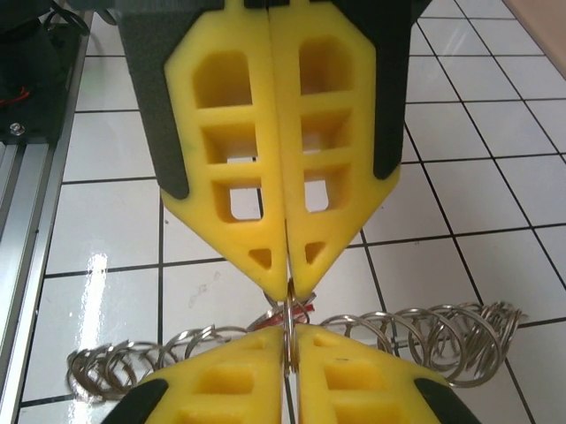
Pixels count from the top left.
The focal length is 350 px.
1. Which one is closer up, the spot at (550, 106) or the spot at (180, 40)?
Between the spot at (550, 106) and the spot at (180, 40), the one more in the foreground is the spot at (180, 40).
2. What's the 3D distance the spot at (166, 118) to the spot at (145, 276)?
The Euclidean distance from the spot at (166, 118) to the spot at (145, 276) measures 27.5 cm.
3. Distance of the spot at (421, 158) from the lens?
The spot at (421, 158) sits 42.3 cm from the camera.
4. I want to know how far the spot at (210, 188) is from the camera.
Measured from the camera, the spot at (210, 188) is 7.4 cm away.
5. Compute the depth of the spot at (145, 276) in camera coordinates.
The spot at (145, 276) appears at a camera distance of 31.3 cm.
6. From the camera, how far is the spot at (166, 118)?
The spot at (166, 118) sits 6.8 cm from the camera.
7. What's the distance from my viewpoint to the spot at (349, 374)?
In this image, the depth of the spot at (349, 374) is roughly 7.2 cm.
